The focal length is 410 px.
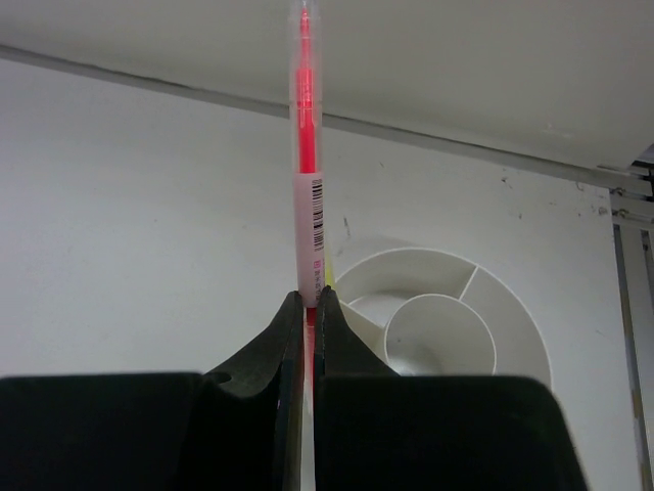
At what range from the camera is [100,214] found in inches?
15.17

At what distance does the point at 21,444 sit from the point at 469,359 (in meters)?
0.24

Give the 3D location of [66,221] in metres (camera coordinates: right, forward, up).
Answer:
(-0.249, 0.380, 0.026)

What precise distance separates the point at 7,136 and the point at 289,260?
34.0 centimetres

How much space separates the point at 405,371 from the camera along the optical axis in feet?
1.03

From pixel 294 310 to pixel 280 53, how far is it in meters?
0.37

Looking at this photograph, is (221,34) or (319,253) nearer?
(319,253)

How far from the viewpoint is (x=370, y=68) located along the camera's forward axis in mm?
407

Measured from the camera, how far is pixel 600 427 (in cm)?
31.2

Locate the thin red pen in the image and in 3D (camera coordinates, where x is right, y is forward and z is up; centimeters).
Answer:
[305, 153], at (-0.7, 12.4, 2.9)

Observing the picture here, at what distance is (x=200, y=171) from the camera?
0.41m

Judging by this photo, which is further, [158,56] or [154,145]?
[158,56]

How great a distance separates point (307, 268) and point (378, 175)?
30.2 centimetres

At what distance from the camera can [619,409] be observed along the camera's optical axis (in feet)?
1.05

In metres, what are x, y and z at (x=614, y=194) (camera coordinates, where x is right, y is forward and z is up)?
(0.307, 0.429, 0.057)

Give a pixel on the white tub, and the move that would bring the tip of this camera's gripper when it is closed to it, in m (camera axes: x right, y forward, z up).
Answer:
[508, 312], offset (0.122, 0.113, -0.023)

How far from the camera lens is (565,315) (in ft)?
1.16

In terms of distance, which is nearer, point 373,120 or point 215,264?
point 215,264

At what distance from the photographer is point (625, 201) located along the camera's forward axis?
1.406 ft
